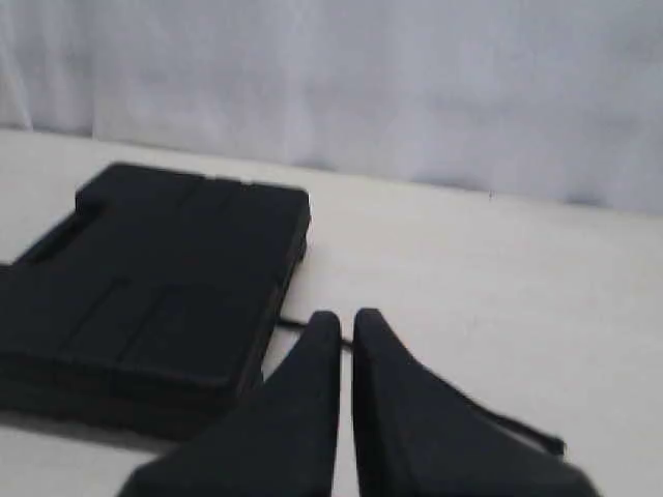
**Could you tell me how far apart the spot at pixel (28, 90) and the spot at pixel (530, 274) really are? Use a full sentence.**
The actual distance between the spot at pixel (28, 90) and the spot at pixel (530, 274) is close to 27.4 inches.

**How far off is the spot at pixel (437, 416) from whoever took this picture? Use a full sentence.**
The depth of the spot at pixel (437, 416) is 2.8 inches.

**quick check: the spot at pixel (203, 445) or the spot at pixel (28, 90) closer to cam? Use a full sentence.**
Of the spot at pixel (28, 90) and the spot at pixel (203, 445), the one nearer the lens is the spot at pixel (203, 445).

